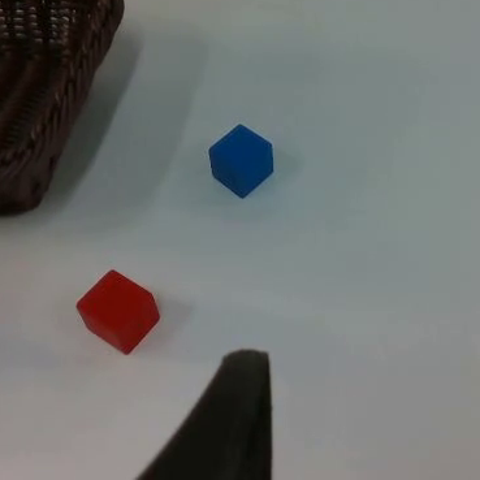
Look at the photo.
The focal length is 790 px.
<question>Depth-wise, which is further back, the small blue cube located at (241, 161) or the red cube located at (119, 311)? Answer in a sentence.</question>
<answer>Checking the small blue cube located at (241, 161) against the red cube located at (119, 311), the farther from the camera turns out to be the small blue cube.</answer>
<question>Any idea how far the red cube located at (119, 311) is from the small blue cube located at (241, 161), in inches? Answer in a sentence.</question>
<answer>The red cube located at (119, 311) and the small blue cube located at (241, 161) are 4.8 inches apart.</answer>
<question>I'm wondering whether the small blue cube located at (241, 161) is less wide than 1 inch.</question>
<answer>no</answer>
